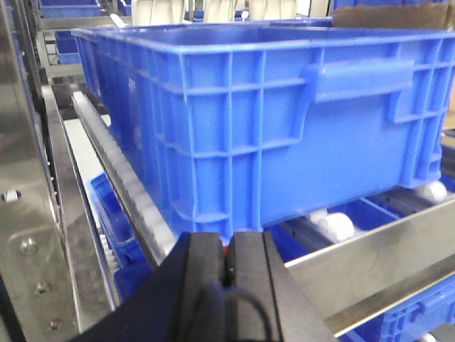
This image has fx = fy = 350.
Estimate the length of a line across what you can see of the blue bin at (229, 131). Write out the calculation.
Real size ≈ 43.3 cm
Edges: (115, 137), (442, 121)
Size in pixels = √((442 - 115)² + (137 - 121)²) = 327 px
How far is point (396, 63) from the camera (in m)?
0.290
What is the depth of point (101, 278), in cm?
25.1
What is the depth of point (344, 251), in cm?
26.0
